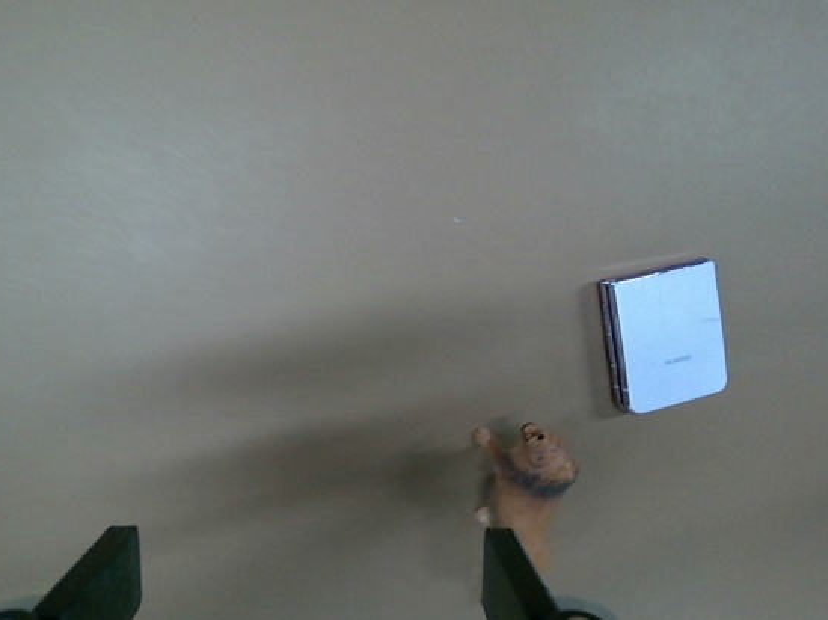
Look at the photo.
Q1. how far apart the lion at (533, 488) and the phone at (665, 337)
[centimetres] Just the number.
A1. 13.8

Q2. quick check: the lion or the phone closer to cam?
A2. lion

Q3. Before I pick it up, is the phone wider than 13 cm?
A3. No.

